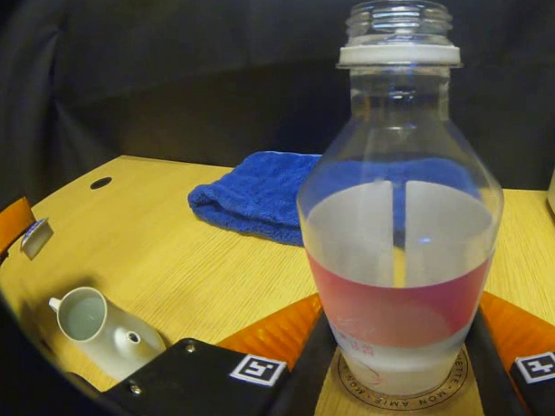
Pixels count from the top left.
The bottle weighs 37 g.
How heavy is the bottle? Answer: The bottle weighs 37 g.
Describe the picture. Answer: A gripper with orange fingers is around a clear bottle with a pink band above a wooden table, with a blue towel behind and a small white vessel to the left.
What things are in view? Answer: Bottle, towel, white vessel, table, gripper, dark cloth.
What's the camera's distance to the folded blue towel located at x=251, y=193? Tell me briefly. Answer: I'd say 308 millimeters.
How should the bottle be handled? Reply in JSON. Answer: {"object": "bottle", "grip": "hold it gently around the body", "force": "light, to avoid squashing it", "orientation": "keep upright, as the top is open"}
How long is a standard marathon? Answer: A standard marathon is about 42.2 kilometres long.
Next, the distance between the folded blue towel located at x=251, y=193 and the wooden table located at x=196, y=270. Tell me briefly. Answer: roughly 109 millimeters
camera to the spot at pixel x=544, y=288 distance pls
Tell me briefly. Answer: 140 millimeters.
